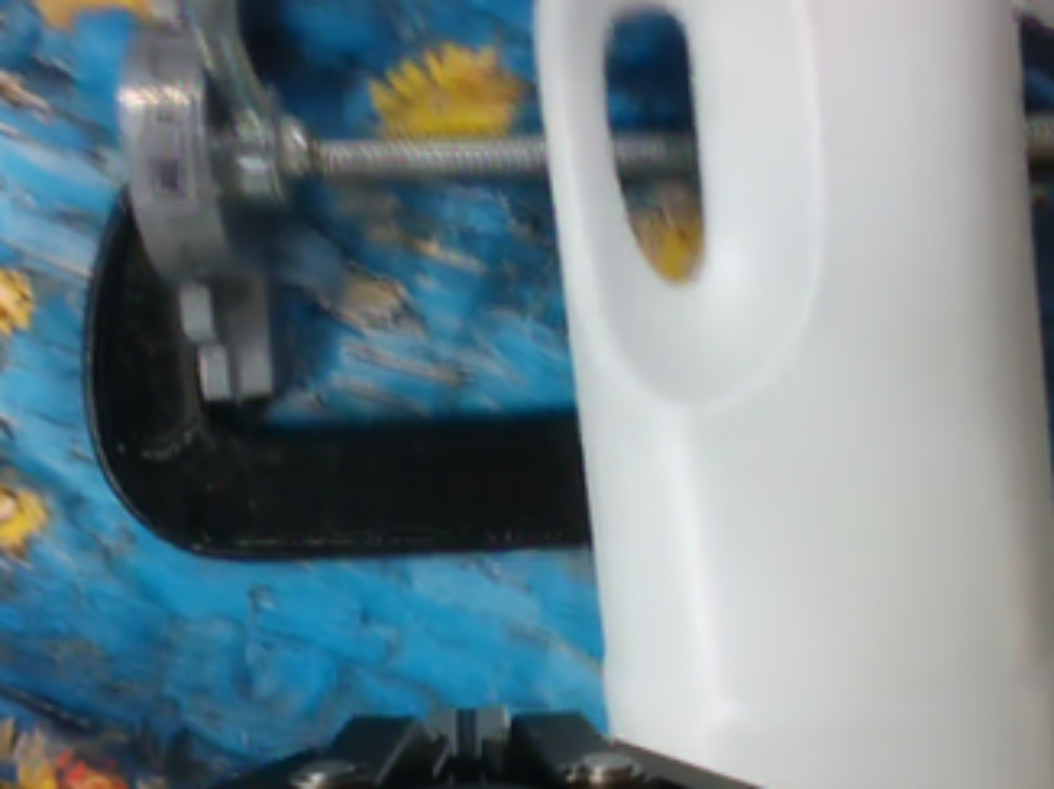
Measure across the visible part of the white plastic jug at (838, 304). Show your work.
Real span ≈ 12.0 cm
Opposite edges: (569, 330), (1032, 286)
Apparent span = √((1032 - 569)² + (330 - 286)²) = 465 px
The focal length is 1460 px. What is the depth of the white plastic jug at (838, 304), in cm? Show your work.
Depth = focal length × real span / apparent span = 1460 × 12.0 / 465 = 37.7 cm
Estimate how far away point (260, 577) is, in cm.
48.2
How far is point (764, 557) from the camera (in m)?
0.37
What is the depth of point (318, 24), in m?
0.47
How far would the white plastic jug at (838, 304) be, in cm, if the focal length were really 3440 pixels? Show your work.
Depth = focal length × real span / apparent span = 3440 × 12.0 / 465 = 88.8 cm
